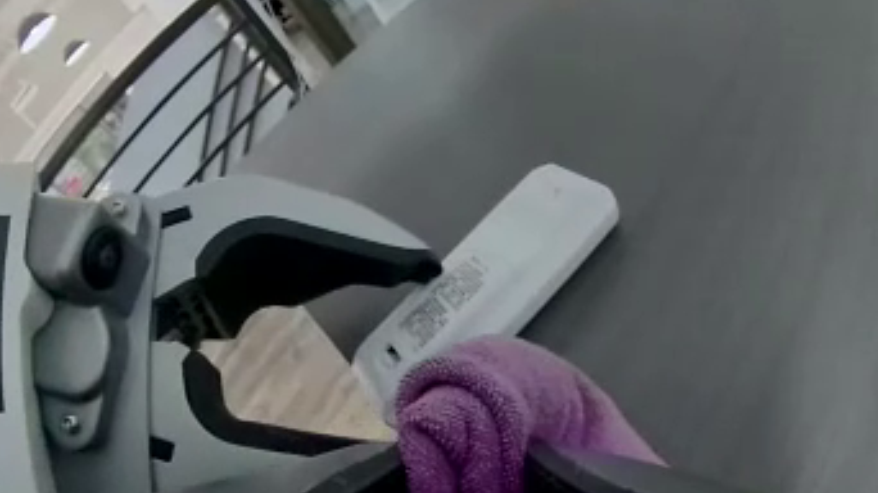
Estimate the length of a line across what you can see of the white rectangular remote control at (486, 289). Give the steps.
Real span ≈ 12.8 cm
Edges: (376, 403), (592, 181)
Span in pixels = √((592 − 376)² + (403 − 181)²) = 310 px
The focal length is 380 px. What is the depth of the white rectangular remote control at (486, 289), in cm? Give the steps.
Distance from the camera = focal length × real span ÷ span in pixels = 380 × 12.8 ÷ 310 = 15.7 cm
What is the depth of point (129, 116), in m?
1.62
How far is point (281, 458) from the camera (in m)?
0.10
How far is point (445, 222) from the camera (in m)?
0.21
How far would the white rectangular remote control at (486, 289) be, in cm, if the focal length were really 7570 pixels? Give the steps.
Distance from the camera = focal length × real span ÷ span in pixels = 7570 × 12.8 ÷ 310 = 312.6 cm
